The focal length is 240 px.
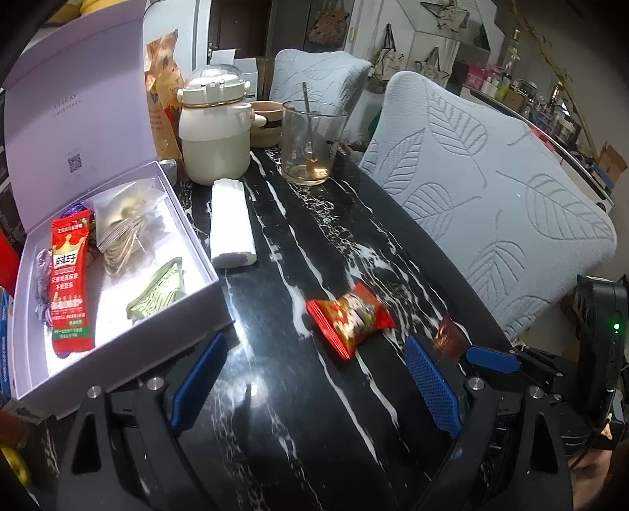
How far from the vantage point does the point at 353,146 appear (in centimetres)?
193.9

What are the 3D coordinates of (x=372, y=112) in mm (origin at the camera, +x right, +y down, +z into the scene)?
(509, -1313, 1720)

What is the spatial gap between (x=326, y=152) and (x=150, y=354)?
29.5cm

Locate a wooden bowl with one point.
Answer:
[271, 124]

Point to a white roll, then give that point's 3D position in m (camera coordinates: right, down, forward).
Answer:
(232, 223), at (-0.083, -0.043, 0.235)

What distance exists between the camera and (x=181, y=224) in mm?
217

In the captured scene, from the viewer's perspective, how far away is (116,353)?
0.115m

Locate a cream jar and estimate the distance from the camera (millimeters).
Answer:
(214, 130), 233 millimeters

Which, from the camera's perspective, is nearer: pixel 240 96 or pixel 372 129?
pixel 240 96

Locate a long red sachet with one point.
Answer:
[70,283]

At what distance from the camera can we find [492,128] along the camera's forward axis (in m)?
0.256

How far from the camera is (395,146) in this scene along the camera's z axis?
0.363m

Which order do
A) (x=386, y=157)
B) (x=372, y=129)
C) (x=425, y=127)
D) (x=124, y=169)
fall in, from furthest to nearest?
(x=372, y=129) → (x=386, y=157) → (x=425, y=127) → (x=124, y=169)

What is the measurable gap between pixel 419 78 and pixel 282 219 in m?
0.345

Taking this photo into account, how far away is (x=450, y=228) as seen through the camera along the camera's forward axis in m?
0.326

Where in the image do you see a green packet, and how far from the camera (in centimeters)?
(157, 292), 17.2 centimeters

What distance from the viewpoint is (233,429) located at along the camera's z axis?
13.8 cm

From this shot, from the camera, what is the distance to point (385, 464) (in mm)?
131

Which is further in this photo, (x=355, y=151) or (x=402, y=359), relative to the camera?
(x=355, y=151)

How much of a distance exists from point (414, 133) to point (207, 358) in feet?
1.359

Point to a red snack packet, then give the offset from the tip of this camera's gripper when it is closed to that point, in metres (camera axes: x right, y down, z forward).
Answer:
[348,318], offset (0.026, 0.003, 0.040)

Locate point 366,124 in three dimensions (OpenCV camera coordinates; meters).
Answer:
(0.462, -1.228, 1.805)

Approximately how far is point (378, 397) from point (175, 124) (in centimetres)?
38.2
